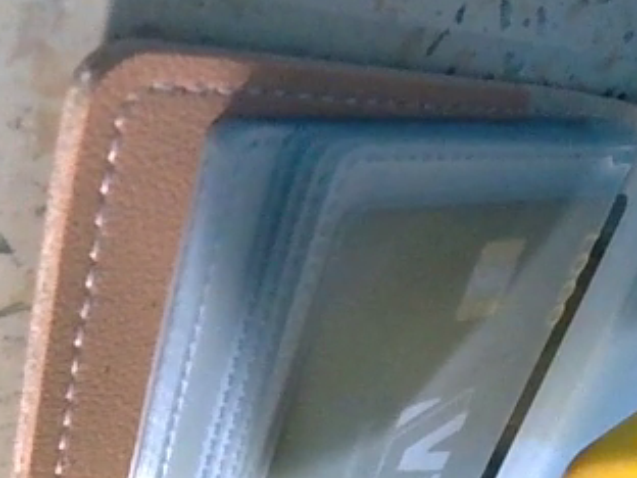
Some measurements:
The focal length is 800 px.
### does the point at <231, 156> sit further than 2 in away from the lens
Yes.

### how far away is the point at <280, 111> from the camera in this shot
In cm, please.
About 7 cm.

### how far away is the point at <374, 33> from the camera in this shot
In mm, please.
About 82 mm.

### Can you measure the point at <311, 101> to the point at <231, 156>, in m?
About 0.01 m.

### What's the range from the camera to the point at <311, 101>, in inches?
About 3 in.

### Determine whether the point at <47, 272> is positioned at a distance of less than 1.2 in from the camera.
No.

